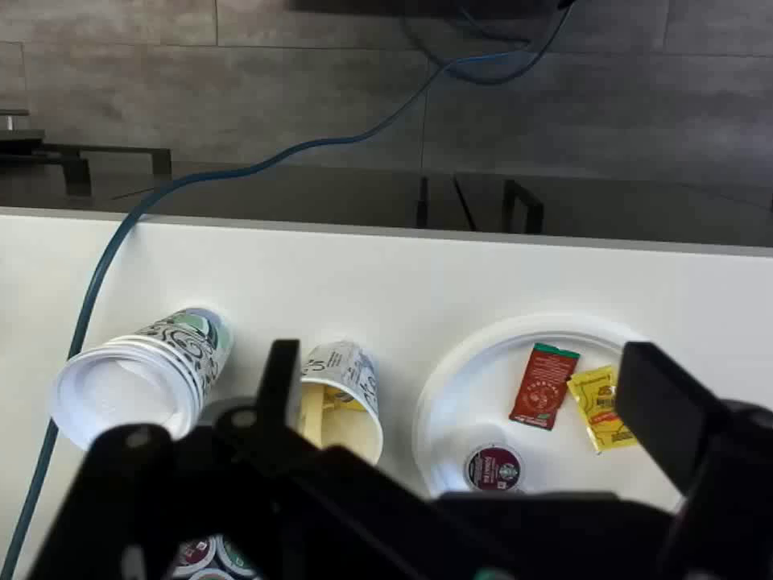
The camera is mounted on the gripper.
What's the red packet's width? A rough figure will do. 36 millimeters
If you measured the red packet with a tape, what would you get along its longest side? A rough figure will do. 69 millimeters
